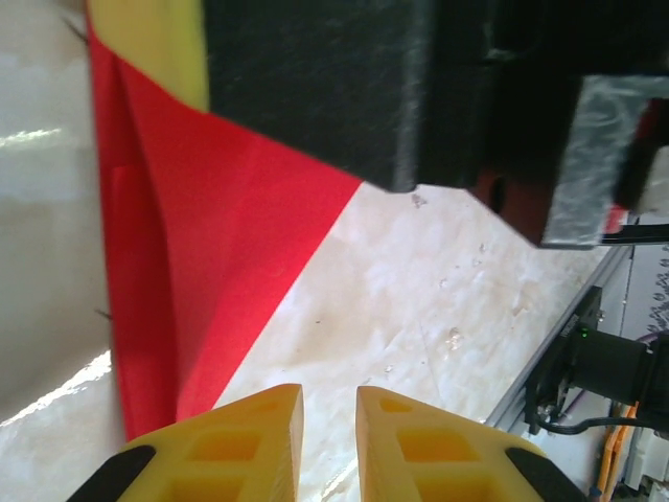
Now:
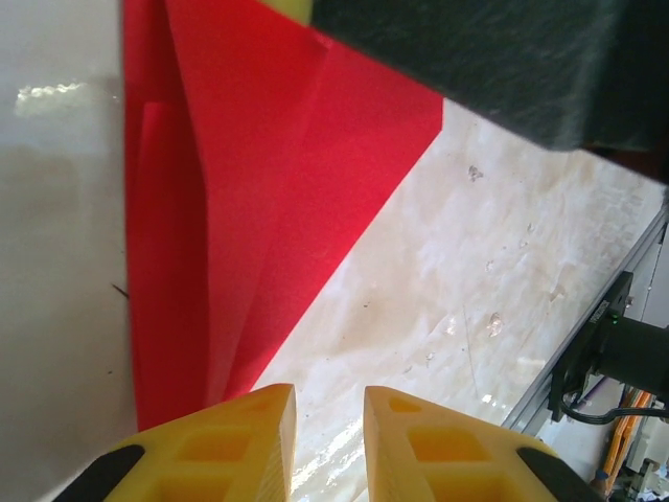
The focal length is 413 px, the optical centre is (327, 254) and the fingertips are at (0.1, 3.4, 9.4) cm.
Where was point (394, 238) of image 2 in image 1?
[342, 261]
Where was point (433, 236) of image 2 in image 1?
[381, 258]
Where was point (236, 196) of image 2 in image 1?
[193, 231]
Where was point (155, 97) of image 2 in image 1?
[122, 162]
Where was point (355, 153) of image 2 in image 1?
[299, 186]
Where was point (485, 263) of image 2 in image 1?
[438, 281]
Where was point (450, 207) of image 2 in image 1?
[396, 231]
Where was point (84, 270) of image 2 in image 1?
[70, 297]
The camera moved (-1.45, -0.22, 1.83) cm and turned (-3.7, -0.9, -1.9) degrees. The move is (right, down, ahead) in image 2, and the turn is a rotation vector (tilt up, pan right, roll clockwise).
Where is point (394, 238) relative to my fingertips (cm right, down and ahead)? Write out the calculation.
Match in image 1: (342, 261)
Lens distortion: small
With the camera's turn undone = (342, 261) rotated by (3.7, 0.9, 1.9) degrees = (349, 235)
Shift in x = 349 - 394 = -45 px
Pixels from centre = 349 - 327 = 22 px
Depth = (focal length * move right - pixels from centre * move ahead) / shift = (413 * (-1.45) - 22 * 1.83) / (-45) = (-598.85 - 40.26) / (-45) = -639.11 / (-45) = 14.2 cm
Right of the camera = (x - centre x) * depth / focal length = (394 - 327) * 14.2 / 413 = 2.3 cm
Down from the camera = (y - centre y) * depth / focal length = (238 - 254) * 14.2 / 413 = -0.6 cm
Offset = (right, down, depth) - fingertips = (2.3, -0.6, 14.2) - (0.1, 3.4, 9.4) = (2.2, -4.0, 4.8) cm
If I closed now, would that point be between the fingertips? no
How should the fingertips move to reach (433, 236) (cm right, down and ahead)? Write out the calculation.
Match in image 1: (381, 258)
Lens distortion: small
With the camera's turn undone = (381, 258) rotated by (3.7, 0.9, 1.9) degrees = (388, 233)
Shift in x = 388 - 433 = -45 px
Pixels from centre = 388 - 327 = 61 px
Depth = (focal length * move right - pixels from centre * move ahead) / shift = (413 * (-1.45) - 61 * 1.83) / (-45) = (-598.85 - 111.63) / (-45) = -710.48 / (-45) = 15.8 cm
Right of the camera = (x - centre x) * depth / focal length = (433 - 327) * 15.8 / 413 = 4.1 cm
Down from the camera = (y - centre y) * depth / focal length = (236 - 254) * 15.8 / 413 = -0.7 cm
Offset = (right, down, depth) - fingertips = (4.1, -0.7, 15.8) - (0.1, 3.4, 9.4) = (4.0, -4.1, 6.4) cm
If I closed now, would that point be between the fingertips? no
